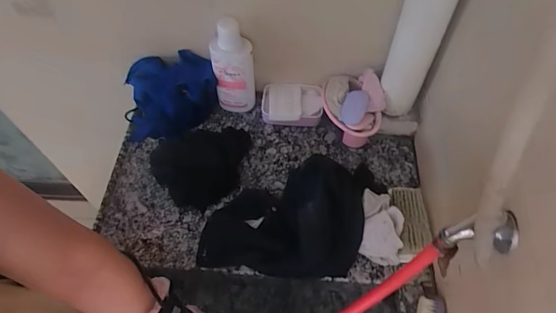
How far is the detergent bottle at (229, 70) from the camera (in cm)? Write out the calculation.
Edge pixels: (228, 17), (235, 112)
Actual span ≈ 18.7 cm
Span in the image = √((235 - 228)² + (112 - 17)²) = 95 px
Focal length ≈ 380 px
Distance = focal length · actual span / span in the image = 380 · 18.7 / 95 = 74.8 cm
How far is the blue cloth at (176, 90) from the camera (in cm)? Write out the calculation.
Edge pixels: (124, 82), (217, 82)
Actual span ≈ 19.0 cm
Span in the image = 217 - 124 = 93 px
Distance = focal length · actual span / span in the image = 380 · 19.0 / 93 = 77.6 cm
